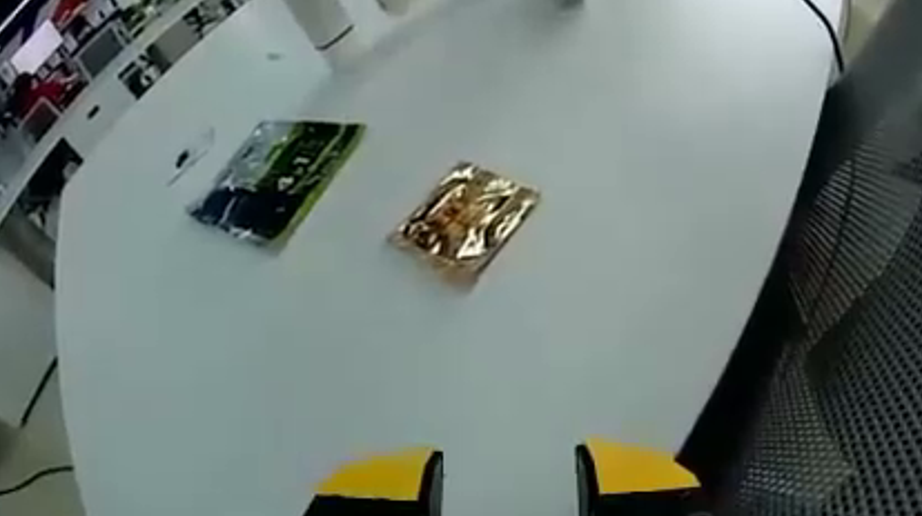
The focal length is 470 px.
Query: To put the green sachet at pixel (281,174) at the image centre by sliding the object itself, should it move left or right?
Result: right
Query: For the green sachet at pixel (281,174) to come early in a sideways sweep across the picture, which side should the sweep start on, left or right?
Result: left
